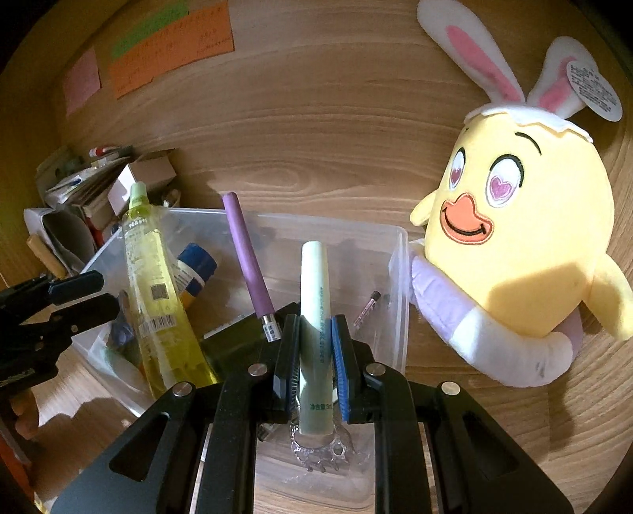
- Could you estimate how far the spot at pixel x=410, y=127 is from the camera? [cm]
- 18.5 centimeters
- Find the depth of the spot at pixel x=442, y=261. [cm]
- 13.2 centimeters
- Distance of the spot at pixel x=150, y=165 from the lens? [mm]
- 231 millimeters
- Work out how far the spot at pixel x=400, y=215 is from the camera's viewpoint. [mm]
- 252 millimeters
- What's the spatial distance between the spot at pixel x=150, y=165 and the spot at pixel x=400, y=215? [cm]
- 30.0 centimeters
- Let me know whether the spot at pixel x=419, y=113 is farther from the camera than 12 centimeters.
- Yes
